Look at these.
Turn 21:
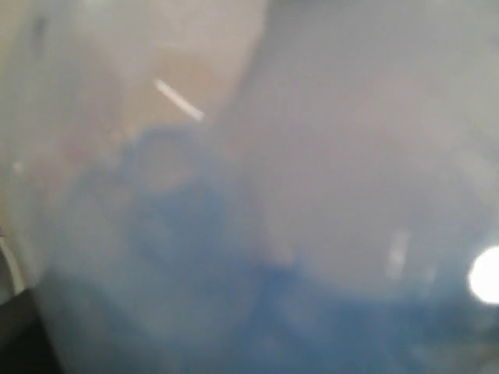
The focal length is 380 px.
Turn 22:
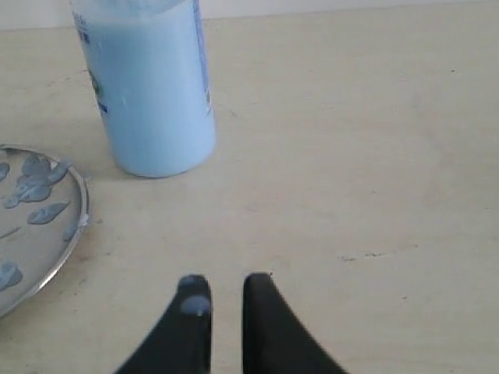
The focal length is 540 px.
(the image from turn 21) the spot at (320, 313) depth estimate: 7.1 inches
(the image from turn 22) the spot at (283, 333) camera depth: 3.6 inches
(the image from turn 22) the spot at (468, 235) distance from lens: 14.2 inches
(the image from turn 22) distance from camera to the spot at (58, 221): 15.6 inches
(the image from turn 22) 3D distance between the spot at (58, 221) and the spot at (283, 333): 13.3 inches
